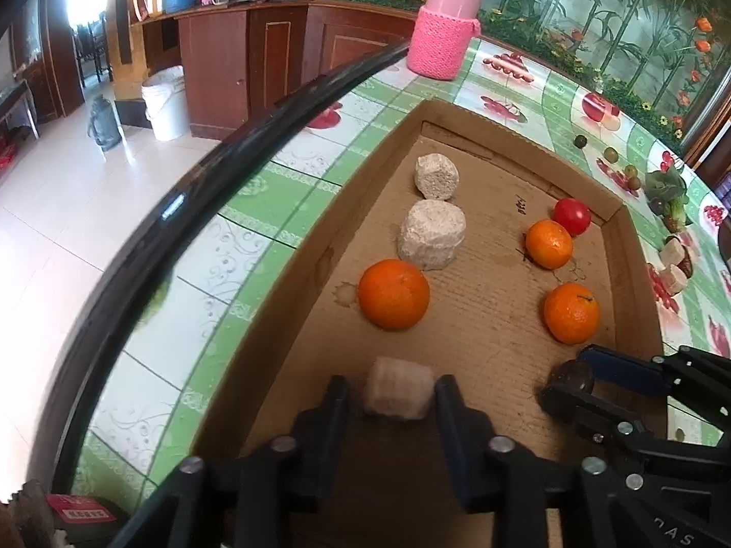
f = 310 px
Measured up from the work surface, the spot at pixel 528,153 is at 28 mm.
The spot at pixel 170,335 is 0 mm above the work surface.
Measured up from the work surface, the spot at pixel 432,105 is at 31 mm.
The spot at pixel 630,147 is 22 mm above the work surface.
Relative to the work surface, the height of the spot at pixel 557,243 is 28 mm.
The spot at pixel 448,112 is 31 mm above the work surface.
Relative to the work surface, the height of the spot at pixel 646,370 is 44 mm.
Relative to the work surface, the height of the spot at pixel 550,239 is 27 mm.
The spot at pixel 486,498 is 63 mm above the work surface.
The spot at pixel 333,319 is 0 mm above the work surface.
